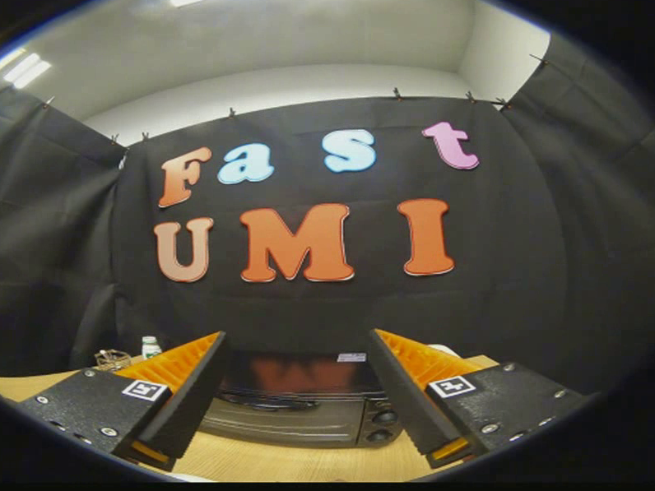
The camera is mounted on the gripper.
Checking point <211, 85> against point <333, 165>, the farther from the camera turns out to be point <211, 85>.
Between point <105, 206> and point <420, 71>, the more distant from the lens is point <420, 71>.
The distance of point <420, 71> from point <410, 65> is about 17cm.
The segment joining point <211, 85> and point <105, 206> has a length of 163cm.
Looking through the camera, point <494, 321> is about 81cm away.
